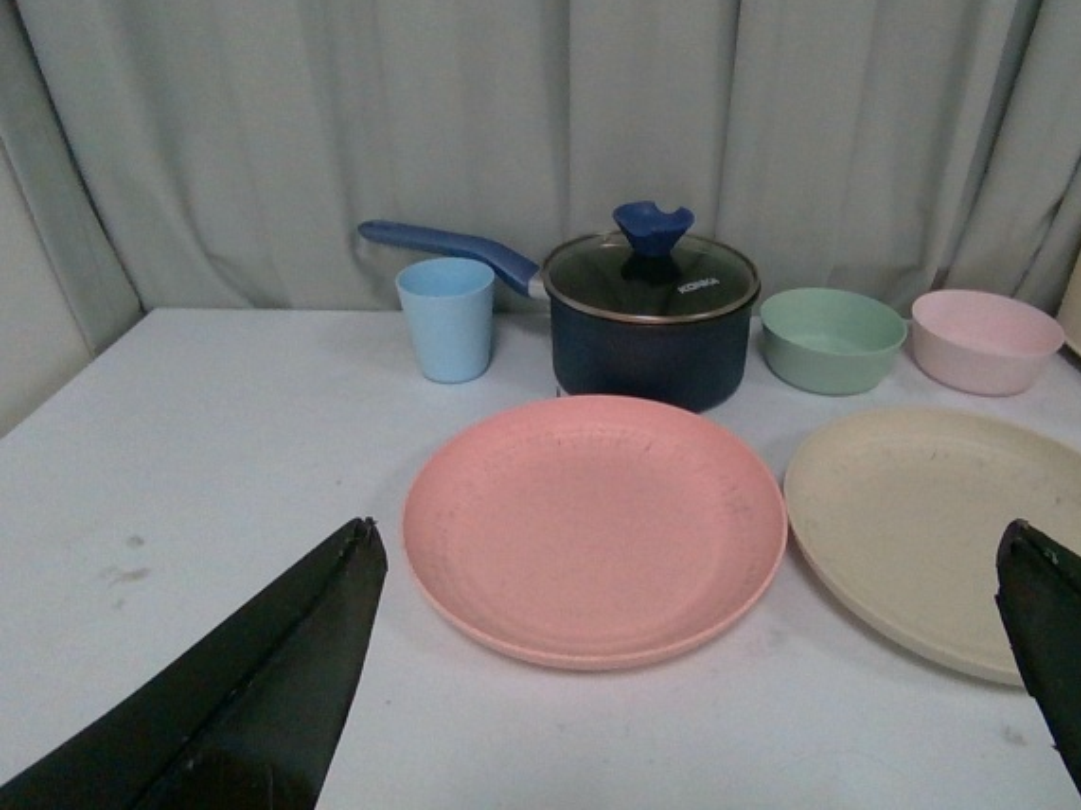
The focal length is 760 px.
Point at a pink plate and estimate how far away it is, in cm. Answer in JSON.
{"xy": [593, 527], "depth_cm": 46.9}
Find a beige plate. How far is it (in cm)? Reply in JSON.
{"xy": [968, 527], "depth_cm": 47.0}
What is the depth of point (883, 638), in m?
0.404
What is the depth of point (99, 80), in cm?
56.7
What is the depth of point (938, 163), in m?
0.628
